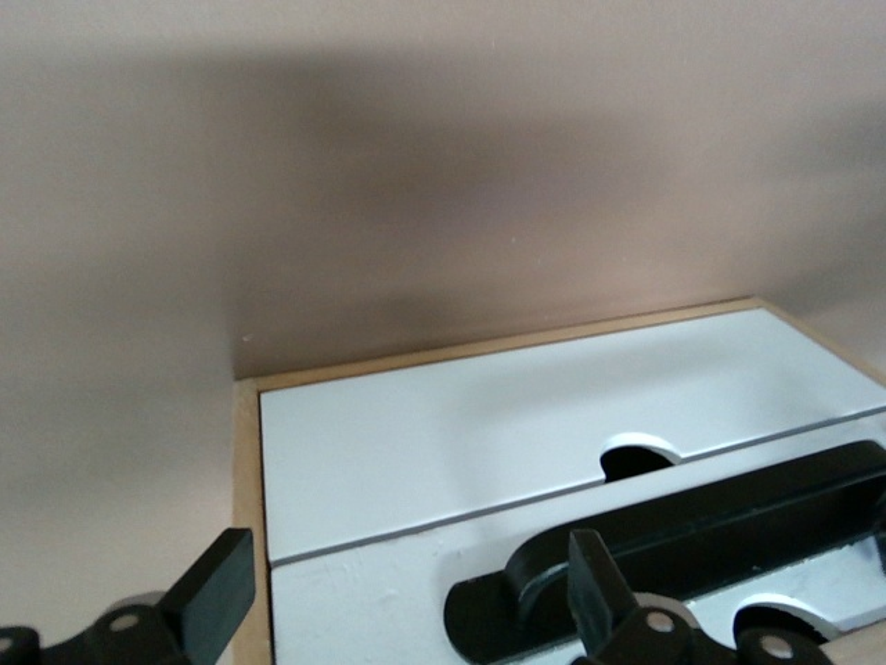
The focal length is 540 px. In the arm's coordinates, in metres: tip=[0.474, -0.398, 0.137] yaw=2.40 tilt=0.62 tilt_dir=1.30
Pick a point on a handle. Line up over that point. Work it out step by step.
Handle: at (691, 534)
Going straight down, the gripper lands at: (336, 302)
Offset right in the image ≈ 0.091 m
Offset up in the image ≈ -0.015 m
Image right, in the arm's axes = (cos(yaw), sin(yaw)) = (cos(2.40), sin(2.40)) = (-0.737, 0.675)
Image up, in the arm's axes = (-sin(yaw), cos(yaw)) = (-0.675, -0.737)
Move = offset right · image right + offset up · image up = 0.091 · (-0.737, 0.675) + (-0.015) · (-0.675, -0.737) = (-0.057, 0.072) m
Target = tip + move = (0.474, -0.398) + (-0.057, 0.072) = (0.417, -0.326) m
Distance to move = √((-0.057)² + 0.072²) = 0.092 m
Lined up already (within 0.02 m)? 0.092 ≥ 0.02, so no
